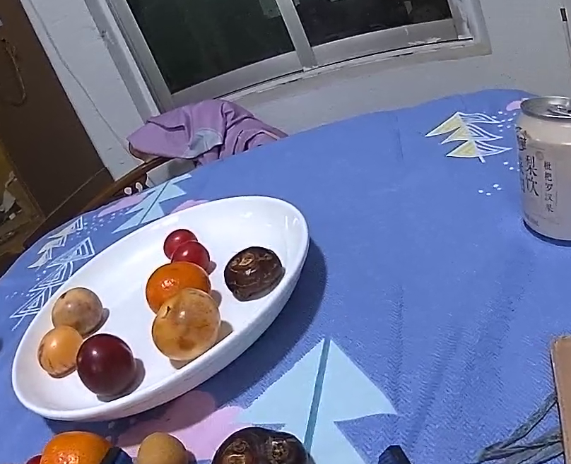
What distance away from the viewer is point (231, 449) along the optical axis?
17.7 cm

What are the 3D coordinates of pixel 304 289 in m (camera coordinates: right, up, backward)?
(0.013, -0.040, -0.304)

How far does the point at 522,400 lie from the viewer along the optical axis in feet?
0.56

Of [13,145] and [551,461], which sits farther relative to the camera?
[13,145]

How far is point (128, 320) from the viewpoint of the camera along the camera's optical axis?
0.34m

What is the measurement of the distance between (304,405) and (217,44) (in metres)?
1.48

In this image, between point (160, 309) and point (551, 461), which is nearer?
point (551, 461)

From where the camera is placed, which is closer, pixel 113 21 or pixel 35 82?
pixel 35 82

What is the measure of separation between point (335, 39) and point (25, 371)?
137.9 centimetres

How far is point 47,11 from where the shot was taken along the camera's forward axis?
124.8cm

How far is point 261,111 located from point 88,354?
1280 mm

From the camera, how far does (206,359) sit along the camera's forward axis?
214mm

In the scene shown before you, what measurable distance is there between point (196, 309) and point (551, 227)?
24.0cm

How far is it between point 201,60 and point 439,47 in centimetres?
81.0

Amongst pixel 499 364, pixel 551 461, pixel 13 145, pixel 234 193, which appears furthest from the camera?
pixel 13 145

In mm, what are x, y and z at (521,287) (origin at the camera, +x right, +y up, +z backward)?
(144, -26, -237)

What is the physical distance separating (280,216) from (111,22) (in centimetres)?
139.3

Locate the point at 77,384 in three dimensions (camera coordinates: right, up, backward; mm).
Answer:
(-154, -107, -281)

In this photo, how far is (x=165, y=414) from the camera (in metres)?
0.24

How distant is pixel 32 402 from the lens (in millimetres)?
239

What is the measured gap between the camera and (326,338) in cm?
25.3

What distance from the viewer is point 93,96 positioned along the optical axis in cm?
141.5

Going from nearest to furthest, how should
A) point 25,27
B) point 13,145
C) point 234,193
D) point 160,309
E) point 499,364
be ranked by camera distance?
point 499,364 → point 160,309 → point 234,193 → point 13,145 → point 25,27
